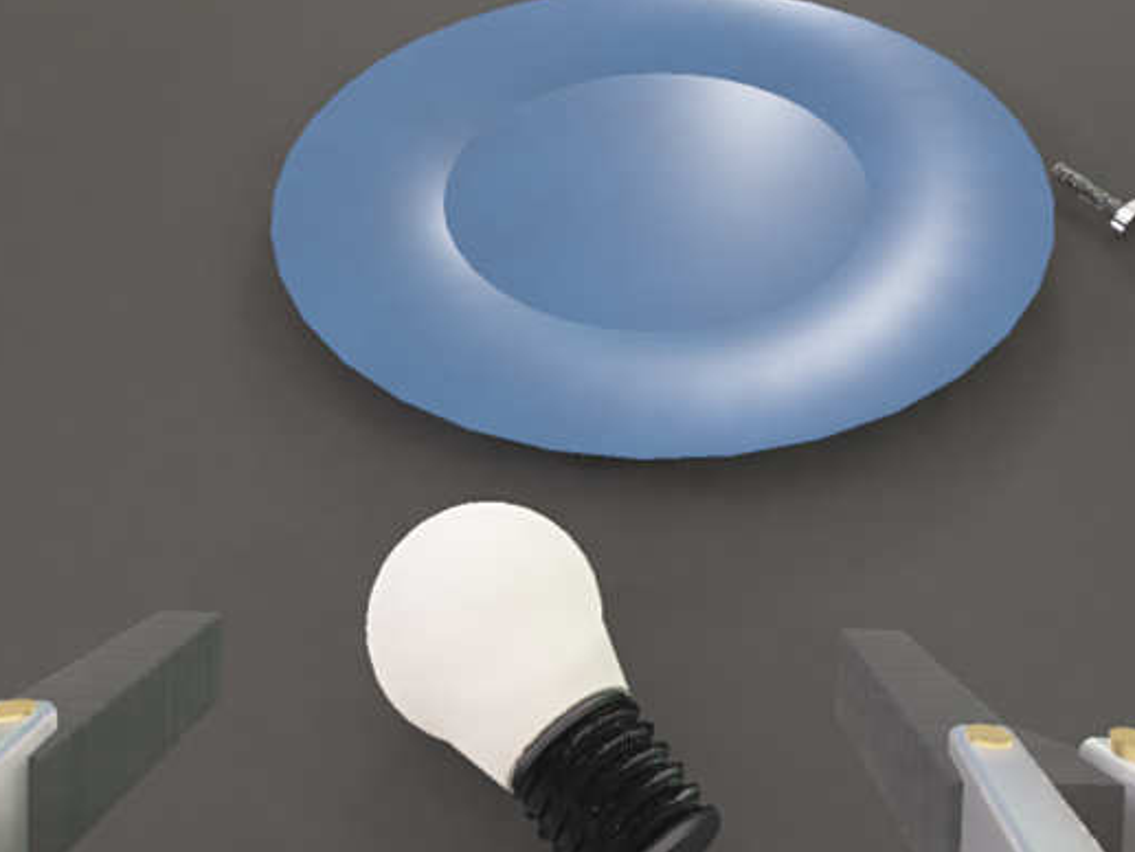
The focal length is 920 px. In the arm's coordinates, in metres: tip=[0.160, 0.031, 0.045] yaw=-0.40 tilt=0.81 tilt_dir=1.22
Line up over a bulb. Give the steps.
Bulb: at (532, 688)
Where the gripper would land if lowered straight down: (540, 714)
Offset right in the image ≈ -0.001 m
Offset up in the image ≈ 0.003 m
Image right, in the arm's axes = (cos(yaw), sin(yaw)) = (cos(-0.40), sin(-0.40)) = (0.921, -0.389)
Image up, in the arm's axes = (-sin(yaw), cos(yaw)) = (0.389, 0.921)
Move = offset right · image right + offset up · image up = -0.001 · (0.921, -0.389) + 0.003 · (0.389, 0.921) = (0.000, 0.003) m
Goal = tip + move = (0.160, 0.031) + (0.000, 0.003) = (0.160, 0.034) m
Distance to move = √(0.000² + 0.003²) = 0.003 m
Lined up before moving (within 0.02 m)? 0.003 < 0.02, so yes
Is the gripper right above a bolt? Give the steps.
Bolt: at (1120, 216)
Where the gripper would land if lowered straight down: (540, 714)
Offset right in the image ≈ 0.160 m
Offset up in the image ≈ 0.159 m
Image right, in the arm's axes = (cos(yaw), sin(yaw)) = (cos(-0.40), sin(-0.40)) = (0.921, -0.389)
Image up, in the arm's axes = (-sin(yaw), cos(yaw)) = (0.389, 0.921)
Move = offset right · image right + offset up · image up = 0.160 · (0.921, -0.389) + 0.159 · (0.389, 0.921) = (0.209, 0.084) m
Goal = tip + move = (0.160, 0.031) + (0.209, 0.084) = (0.369, 0.115) m
Distance to move = √(0.209² + 0.084²) = 0.225 m
Lined up (within 0.02 m)? 0.225 ≥ 0.02, so no
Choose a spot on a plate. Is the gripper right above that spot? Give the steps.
Plate: at (664, 222)
Where the gripper would land if lowered straight down: (540, 714)
Offset right in the image ≈ 0.025 m
Offset up in the image ≈ 0.165 m
Image right, in the arm's axes = (cos(yaw), sin(yaw)) = (cos(-0.40), sin(-0.40)) = (0.921, -0.389)
Image up, in the arm's axes = (-sin(yaw), cos(yaw)) = (0.389, 0.921)
Move = offset right · image right + offset up · image up = 0.025 · (0.921, -0.389) + 0.165 · (0.389, 0.921) = (0.087, 0.142) m
Goal = tip + move = (0.160, 0.031) + (0.087, 0.142) = (0.247, 0.173) m
Distance to move = √(0.087² + 0.142²) = 0.167 m
Lined up (within 0.02 m)? 0.167 ≥ 0.02, so no
